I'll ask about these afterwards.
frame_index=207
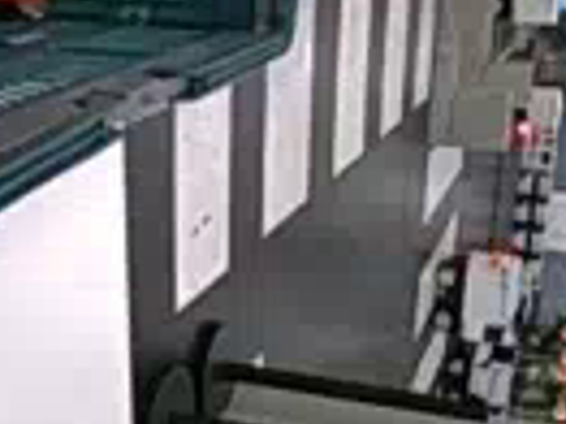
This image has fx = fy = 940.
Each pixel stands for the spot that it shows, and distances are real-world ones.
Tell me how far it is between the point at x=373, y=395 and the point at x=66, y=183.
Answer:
240 centimeters
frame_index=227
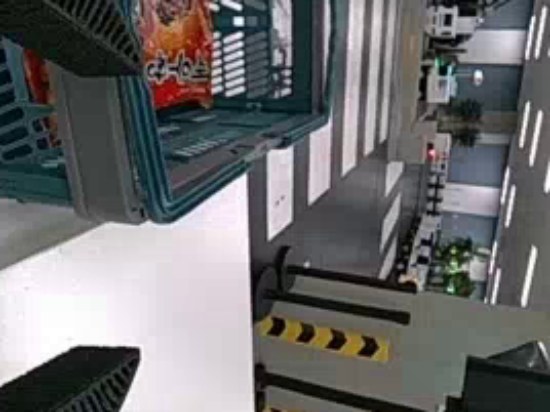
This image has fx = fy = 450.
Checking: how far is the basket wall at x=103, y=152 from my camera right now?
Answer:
21 centimeters
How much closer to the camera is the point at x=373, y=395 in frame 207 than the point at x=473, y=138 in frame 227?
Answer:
1065 centimeters
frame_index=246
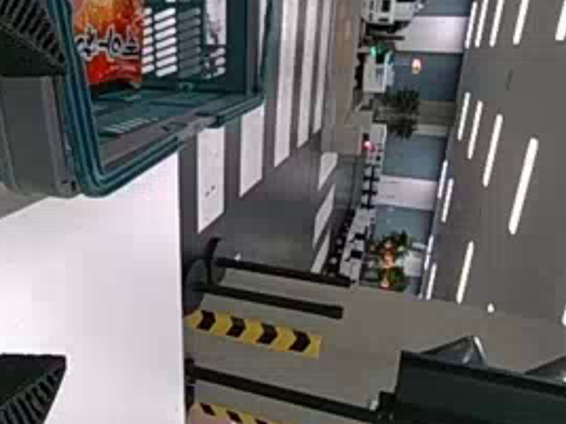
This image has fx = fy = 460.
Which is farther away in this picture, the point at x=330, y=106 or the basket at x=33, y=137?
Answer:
the point at x=330, y=106
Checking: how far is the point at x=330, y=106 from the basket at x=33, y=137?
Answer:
672 centimeters
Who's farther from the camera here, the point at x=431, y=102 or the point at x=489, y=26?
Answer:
the point at x=431, y=102
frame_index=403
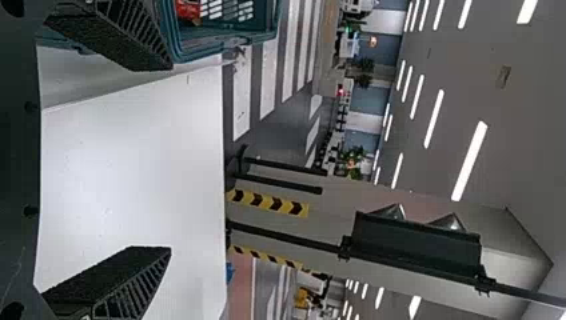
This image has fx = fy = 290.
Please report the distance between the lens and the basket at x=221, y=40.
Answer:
31 centimeters
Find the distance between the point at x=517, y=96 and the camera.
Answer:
309 centimeters
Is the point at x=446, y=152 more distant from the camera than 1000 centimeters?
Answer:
no
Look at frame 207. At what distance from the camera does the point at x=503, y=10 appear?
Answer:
906 centimeters
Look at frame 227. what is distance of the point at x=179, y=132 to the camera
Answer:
38 centimeters
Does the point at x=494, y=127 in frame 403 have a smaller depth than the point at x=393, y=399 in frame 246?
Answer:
no
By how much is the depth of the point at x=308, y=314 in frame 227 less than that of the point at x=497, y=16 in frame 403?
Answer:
118 centimeters
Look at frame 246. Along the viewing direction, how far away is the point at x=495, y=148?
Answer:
808 centimeters
